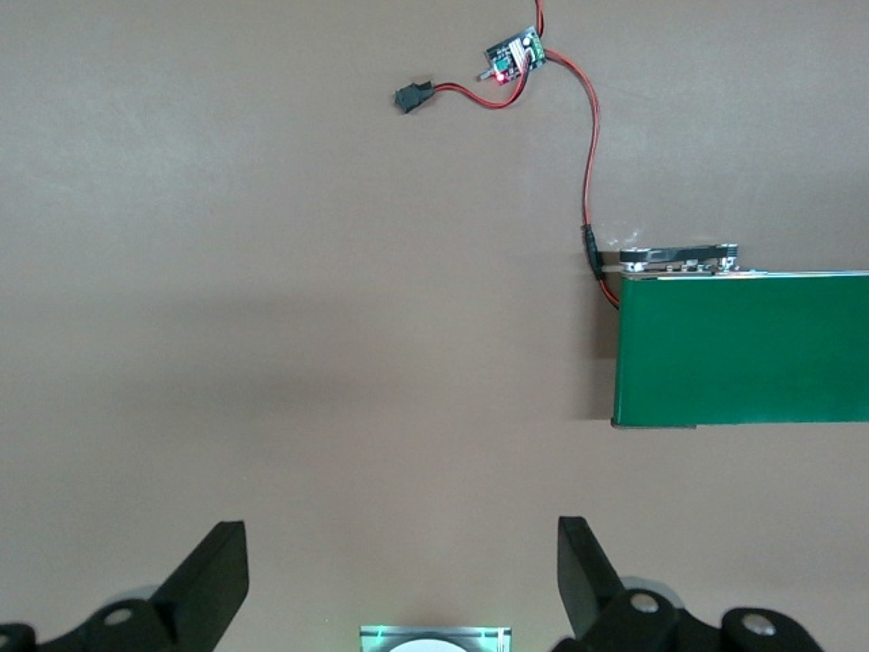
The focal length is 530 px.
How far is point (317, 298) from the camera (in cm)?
57.4
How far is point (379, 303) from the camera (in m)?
0.574
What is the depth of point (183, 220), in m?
0.557
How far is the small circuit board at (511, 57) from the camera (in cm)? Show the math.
Physical size ~ 5.5 cm
Edge pixels: (488, 69), (541, 43)
Size in the image = sqrt((541 - 488)**2 + (69 - 43)**2) = 59 px
Depth = focal length * physical size / size in the image = 530 * 5.5 / 59 = 49.4 cm
